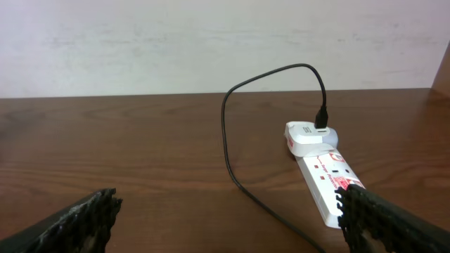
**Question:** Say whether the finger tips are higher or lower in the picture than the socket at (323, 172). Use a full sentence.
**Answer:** In the picture, the finger tips appear lower than the socket at (323, 172).

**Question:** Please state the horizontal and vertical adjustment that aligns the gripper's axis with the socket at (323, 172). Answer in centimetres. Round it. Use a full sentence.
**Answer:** The sideways and vertical offset from the gripper's axis to the socket at (323, 172) is 13 centimetres right and 11 centimetres down.

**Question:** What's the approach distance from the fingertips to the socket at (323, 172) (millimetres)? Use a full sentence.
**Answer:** The approach-axis offset between the TCP and the socket at (323, 172) is 174 millimetres.

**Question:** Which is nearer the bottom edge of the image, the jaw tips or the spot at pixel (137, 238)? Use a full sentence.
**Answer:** The spot at pixel (137, 238) is nearer the bottom of the image than the jaw tips.

